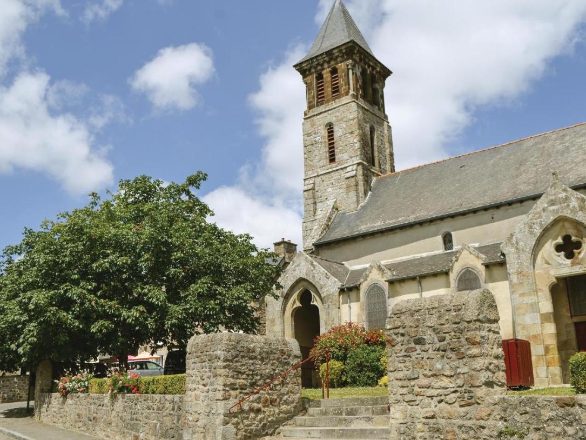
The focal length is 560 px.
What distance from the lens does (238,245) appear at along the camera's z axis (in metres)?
20.2

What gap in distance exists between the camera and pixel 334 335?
20.5 metres

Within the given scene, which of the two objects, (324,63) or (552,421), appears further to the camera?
(324,63)

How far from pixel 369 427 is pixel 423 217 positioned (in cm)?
1507

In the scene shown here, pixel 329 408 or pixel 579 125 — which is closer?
pixel 329 408

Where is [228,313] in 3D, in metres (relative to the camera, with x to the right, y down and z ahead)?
(-2.18, 3.13, 18.89)

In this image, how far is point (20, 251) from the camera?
2203 cm

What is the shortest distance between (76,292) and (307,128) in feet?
65.3

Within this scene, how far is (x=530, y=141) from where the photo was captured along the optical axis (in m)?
25.1

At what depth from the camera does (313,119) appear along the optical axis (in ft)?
110

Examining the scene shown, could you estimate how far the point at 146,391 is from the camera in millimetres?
13811

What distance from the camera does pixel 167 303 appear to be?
17173 millimetres

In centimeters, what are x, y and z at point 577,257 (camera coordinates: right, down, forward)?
(864, 112, 1732)

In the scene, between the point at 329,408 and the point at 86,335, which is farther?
the point at 86,335

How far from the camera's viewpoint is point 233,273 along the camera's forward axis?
19.3 meters

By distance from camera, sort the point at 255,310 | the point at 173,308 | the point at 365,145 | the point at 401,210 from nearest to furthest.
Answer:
the point at 173,308
the point at 255,310
the point at 401,210
the point at 365,145

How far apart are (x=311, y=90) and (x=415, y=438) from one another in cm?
2881

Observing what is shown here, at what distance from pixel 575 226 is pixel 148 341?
1404 cm

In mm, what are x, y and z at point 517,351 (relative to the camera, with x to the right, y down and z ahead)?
(4792, 2802, 12173)

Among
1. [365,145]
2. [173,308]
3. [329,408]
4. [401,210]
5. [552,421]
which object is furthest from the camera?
[365,145]

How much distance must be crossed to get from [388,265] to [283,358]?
12743mm

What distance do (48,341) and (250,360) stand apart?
8.99 m

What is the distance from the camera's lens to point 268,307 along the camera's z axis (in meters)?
25.4
